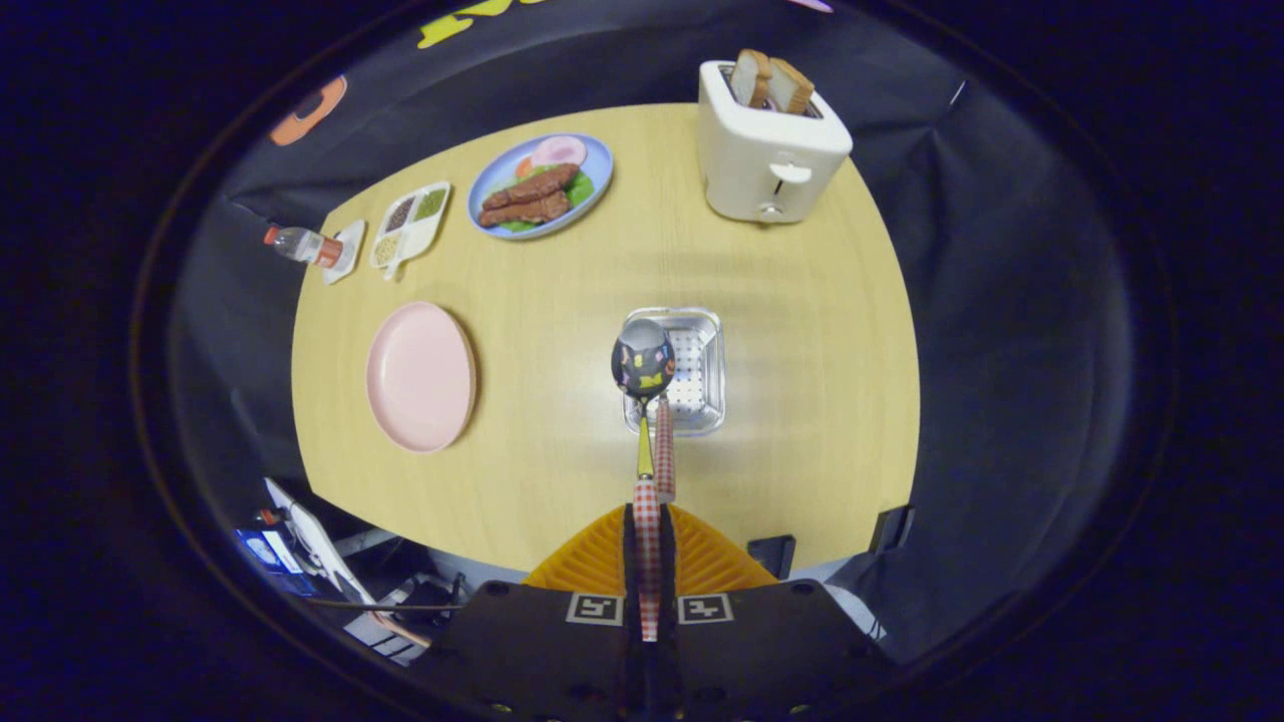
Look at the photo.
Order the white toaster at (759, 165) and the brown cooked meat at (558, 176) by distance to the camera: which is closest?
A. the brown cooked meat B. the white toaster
B
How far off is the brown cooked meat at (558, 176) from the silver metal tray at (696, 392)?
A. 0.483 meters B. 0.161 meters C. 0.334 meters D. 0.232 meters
C
